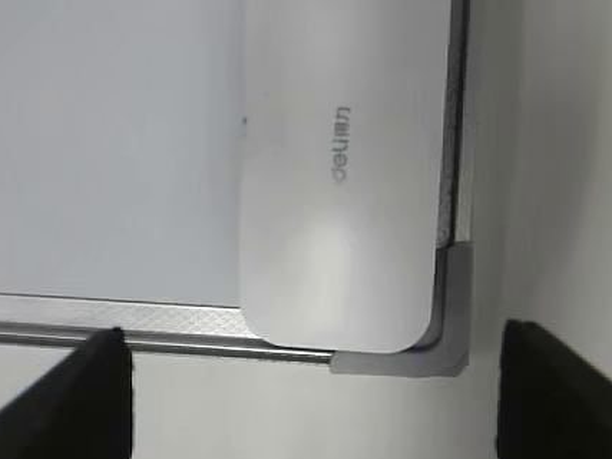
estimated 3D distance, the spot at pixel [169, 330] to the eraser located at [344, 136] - 9.6 centimeters.
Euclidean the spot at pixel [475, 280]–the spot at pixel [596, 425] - 16.9 centimeters.
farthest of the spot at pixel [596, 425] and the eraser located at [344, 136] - The eraser located at [344, 136].
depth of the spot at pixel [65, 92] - 25.2 centimeters.
